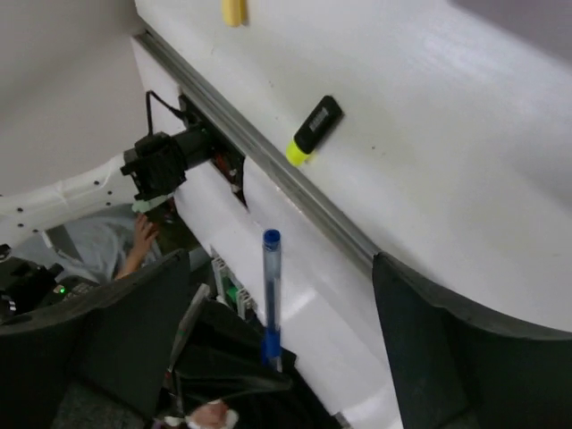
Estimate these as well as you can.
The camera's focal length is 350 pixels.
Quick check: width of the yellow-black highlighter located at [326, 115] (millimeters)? 25 millimeters or so.
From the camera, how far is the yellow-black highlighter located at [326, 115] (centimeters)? I'd say 32.9 centimeters.
